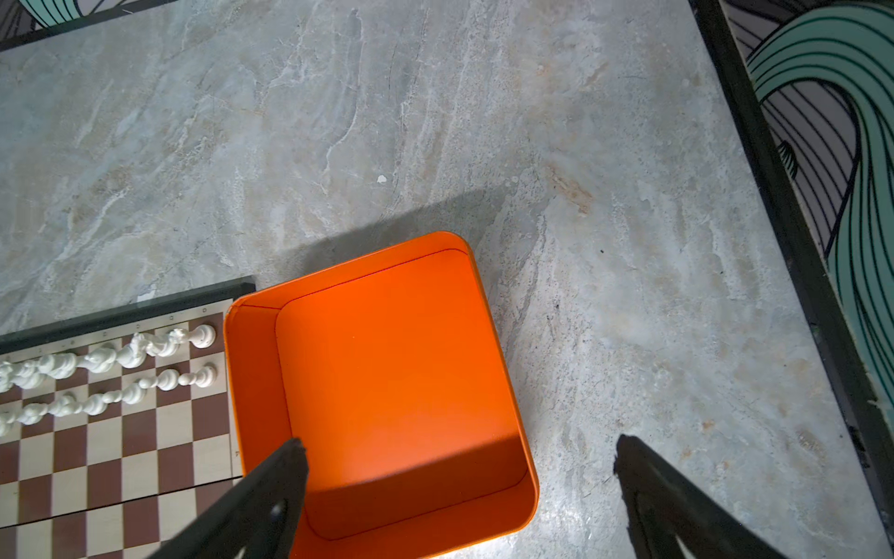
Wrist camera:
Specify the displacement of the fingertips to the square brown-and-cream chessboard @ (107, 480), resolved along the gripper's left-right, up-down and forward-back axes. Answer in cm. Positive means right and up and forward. [-28.3, -16.4, 9.9]
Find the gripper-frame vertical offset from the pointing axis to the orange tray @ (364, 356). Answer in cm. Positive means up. -8.7
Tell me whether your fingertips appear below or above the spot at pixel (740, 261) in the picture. below
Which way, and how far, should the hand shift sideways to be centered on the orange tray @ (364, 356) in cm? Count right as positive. -7.7
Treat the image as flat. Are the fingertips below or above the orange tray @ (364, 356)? below
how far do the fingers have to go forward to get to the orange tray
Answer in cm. 14.6
